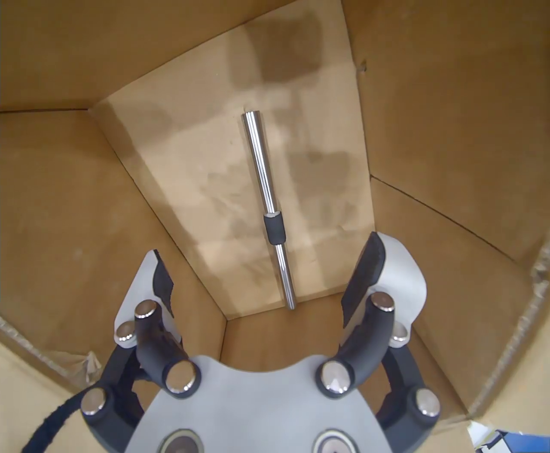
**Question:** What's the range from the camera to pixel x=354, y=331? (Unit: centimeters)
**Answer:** ~7.2 centimeters

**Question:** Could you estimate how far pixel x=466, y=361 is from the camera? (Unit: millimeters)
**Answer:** ~129 millimeters

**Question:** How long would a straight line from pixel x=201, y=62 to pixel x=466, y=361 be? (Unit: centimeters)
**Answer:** ~28.8 centimeters

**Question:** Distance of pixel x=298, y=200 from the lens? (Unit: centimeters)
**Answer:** ~21.3 centimeters

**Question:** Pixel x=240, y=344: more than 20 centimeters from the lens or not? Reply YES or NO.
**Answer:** YES

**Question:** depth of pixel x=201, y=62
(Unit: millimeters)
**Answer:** ~152 millimeters

